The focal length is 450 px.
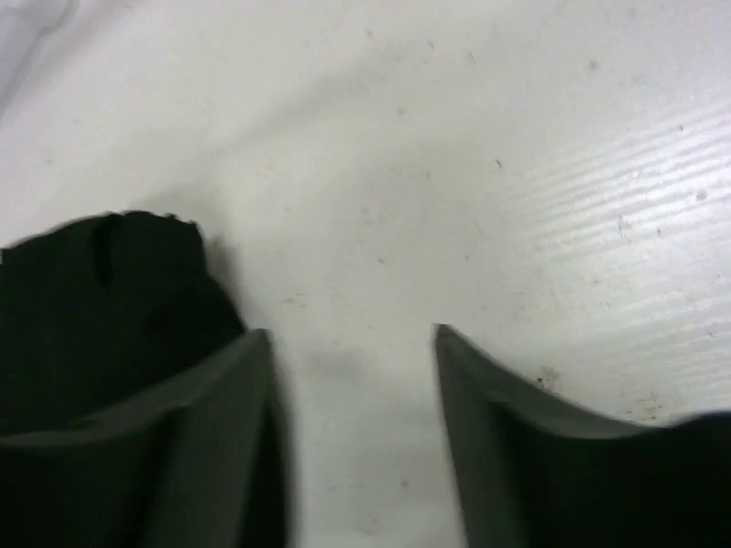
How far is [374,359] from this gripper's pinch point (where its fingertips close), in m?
0.044

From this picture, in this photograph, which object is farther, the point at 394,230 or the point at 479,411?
the point at 394,230

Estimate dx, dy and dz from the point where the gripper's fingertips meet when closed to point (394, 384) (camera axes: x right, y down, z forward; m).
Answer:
(0.016, 0.024, 0.035)

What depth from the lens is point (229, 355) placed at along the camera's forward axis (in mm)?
114

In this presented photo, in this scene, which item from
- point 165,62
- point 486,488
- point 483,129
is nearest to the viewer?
point 486,488

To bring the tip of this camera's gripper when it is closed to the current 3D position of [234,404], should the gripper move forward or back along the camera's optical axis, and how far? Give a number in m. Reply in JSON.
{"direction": "back", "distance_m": 0.042}

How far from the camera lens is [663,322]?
0.139m

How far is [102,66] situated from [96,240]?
183mm

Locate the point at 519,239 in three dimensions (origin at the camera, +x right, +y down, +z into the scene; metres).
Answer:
(0.054, -0.014, 0.161)

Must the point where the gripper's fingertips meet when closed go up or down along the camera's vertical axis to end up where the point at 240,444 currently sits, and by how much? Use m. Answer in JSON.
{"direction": "down", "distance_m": 0.022}

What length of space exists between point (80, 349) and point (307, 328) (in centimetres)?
9.3

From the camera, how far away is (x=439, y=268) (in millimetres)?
176

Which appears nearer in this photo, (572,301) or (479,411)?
(479,411)

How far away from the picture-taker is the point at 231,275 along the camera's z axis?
0.232 m

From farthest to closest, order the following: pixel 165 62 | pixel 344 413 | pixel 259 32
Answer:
pixel 165 62 → pixel 259 32 → pixel 344 413

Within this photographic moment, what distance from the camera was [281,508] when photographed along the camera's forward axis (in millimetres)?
196

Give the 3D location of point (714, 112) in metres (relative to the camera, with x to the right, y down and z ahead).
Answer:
(0.104, -0.049, 0.134)

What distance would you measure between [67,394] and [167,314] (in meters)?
0.053

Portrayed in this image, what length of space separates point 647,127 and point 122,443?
0.163 metres

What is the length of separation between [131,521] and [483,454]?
6.0cm

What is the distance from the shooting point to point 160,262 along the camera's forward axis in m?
0.187

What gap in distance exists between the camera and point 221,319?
19.9 cm

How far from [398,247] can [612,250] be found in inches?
3.08

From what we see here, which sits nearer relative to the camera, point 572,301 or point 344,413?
point 572,301

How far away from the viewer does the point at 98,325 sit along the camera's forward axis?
180mm

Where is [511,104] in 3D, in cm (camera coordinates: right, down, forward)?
(5.2, -6.3, 16.4)

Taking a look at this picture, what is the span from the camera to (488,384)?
0.093m
